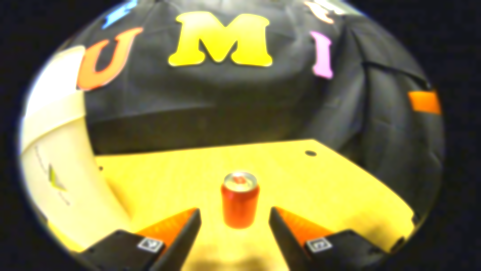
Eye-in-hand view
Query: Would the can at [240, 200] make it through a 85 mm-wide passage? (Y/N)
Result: Y
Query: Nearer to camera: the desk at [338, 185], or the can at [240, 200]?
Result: The can
